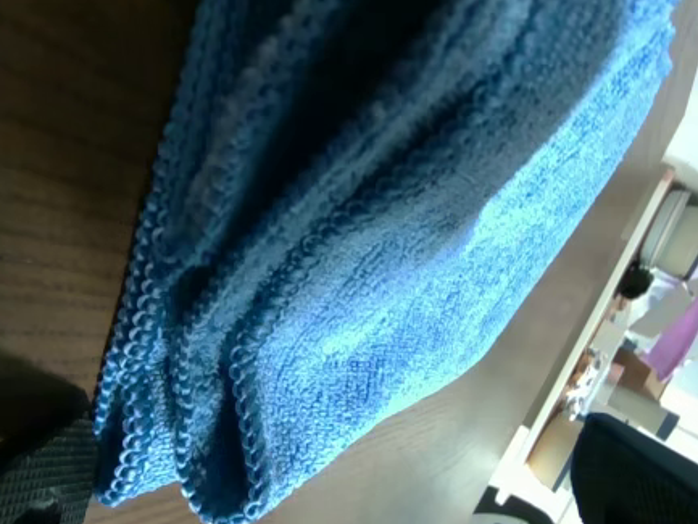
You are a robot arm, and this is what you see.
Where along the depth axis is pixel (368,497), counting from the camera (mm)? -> ~289 mm
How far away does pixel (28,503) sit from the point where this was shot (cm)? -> ~7.6 cm
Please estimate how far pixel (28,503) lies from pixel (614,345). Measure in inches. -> ~50.6 in
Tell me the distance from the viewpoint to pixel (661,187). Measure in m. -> ~1.104 m
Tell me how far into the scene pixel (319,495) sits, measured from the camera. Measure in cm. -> ~22.4 cm
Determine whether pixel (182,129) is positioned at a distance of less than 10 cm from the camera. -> Yes
